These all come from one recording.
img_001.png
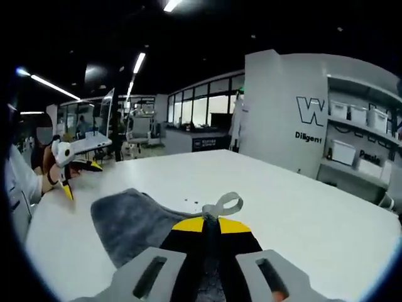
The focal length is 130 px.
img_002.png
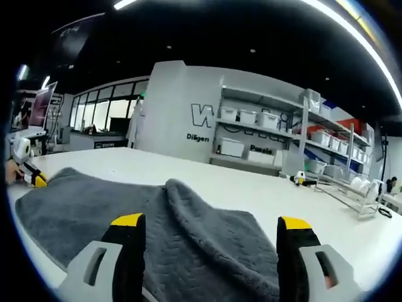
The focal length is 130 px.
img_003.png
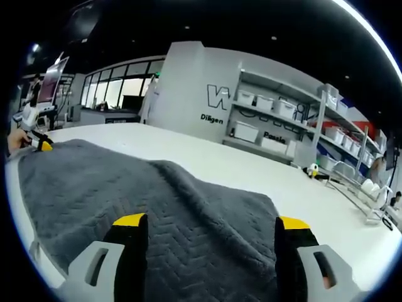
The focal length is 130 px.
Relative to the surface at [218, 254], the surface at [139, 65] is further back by 9.5 feet.
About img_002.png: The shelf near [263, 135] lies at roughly 8.2 feet from the camera.
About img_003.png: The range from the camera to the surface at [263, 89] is 7.2 feet.
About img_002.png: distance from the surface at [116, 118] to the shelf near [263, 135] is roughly 13.2 feet
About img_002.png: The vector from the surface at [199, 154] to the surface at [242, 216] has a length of 7.9 feet.
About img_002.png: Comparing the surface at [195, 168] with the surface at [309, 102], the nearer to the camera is the surface at [195, 168].
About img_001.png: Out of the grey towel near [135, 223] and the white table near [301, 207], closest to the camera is the grey towel.
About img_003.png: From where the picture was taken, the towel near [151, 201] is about 0.6 feet away.
